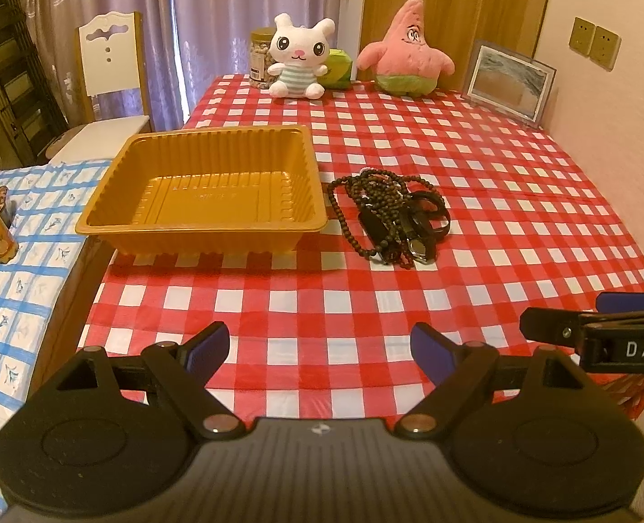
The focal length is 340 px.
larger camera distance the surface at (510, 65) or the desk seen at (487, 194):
The surface at (510, 65)
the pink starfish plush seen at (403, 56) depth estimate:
628 mm
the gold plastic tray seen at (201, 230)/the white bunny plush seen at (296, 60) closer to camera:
The gold plastic tray
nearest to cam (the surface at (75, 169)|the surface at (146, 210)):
The surface at (146, 210)
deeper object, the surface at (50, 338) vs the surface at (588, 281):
The surface at (50, 338)
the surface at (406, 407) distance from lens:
268 mm
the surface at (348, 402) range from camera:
271 mm
